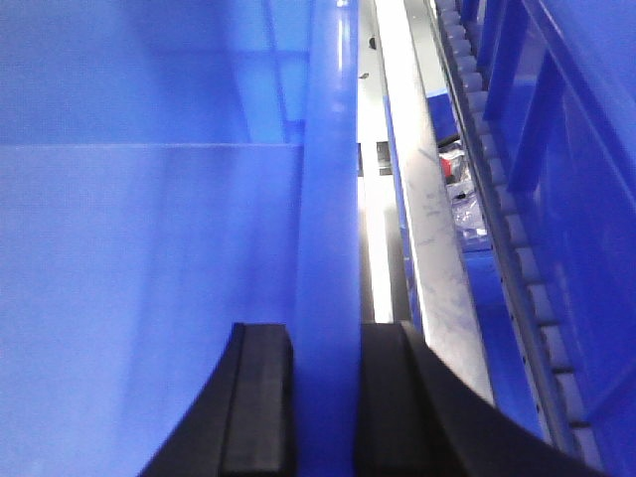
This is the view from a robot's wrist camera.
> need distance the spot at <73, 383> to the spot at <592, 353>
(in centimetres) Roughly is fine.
Approx. 30 cm
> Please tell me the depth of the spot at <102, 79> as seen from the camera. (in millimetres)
Approx. 284 mm
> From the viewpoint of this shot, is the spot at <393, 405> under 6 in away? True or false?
True
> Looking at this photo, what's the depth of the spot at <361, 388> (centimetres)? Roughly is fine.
Approx. 9 cm
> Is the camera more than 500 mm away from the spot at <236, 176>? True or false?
False
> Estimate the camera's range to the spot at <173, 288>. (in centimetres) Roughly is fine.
Approx. 28 cm
